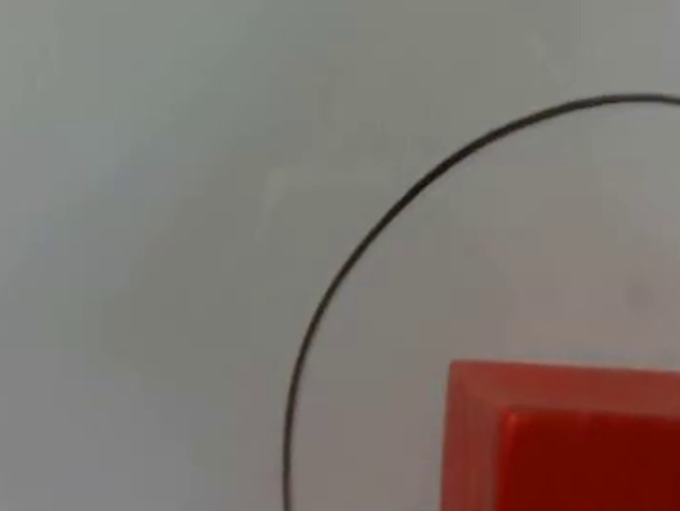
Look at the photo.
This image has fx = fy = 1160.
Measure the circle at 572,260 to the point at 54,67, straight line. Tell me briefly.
Roughly 3.0 inches in a straight line.
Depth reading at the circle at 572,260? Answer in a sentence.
The circle at 572,260 sits about 6.4 inches away.
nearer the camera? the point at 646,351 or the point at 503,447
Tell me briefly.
The point at 503,447.
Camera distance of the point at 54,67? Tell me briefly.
Around 6.3 inches.
